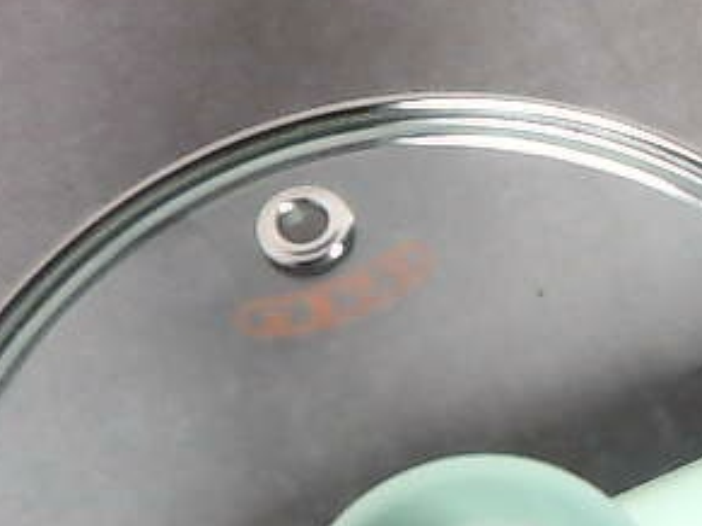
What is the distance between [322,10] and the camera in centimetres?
45.7

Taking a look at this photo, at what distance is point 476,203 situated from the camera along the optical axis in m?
0.412

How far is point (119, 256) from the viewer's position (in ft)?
0.519

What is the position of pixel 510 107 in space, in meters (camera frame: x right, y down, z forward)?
(0.023, -0.023, 0.160)

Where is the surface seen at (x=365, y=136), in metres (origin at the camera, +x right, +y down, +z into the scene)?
(0.002, -0.018, 0.160)

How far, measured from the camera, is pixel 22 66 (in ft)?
1.501

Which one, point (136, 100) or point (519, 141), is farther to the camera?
point (136, 100)

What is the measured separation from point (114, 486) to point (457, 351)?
0.437 ft

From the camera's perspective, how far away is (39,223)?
43.6 cm

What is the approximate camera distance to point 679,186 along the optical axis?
0.159 m

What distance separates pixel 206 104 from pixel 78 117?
0.048 m

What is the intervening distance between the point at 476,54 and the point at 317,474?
17.9 cm

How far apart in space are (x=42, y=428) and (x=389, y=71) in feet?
0.618

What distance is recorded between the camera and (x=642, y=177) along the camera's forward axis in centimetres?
16.0

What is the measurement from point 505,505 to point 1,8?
40.4cm

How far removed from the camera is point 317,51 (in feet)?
1.481

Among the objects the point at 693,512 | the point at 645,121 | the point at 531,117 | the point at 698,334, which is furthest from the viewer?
the point at 645,121

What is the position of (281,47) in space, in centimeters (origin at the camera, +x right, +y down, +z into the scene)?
(-2.6, -8.5, 45.3)

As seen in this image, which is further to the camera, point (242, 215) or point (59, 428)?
point (59, 428)

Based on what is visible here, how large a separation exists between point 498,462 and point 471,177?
0.293 metres

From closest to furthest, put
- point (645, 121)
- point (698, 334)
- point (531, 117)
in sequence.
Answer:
1. point (531, 117)
2. point (698, 334)
3. point (645, 121)

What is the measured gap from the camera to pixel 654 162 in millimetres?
159

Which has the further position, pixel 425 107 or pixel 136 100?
pixel 136 100
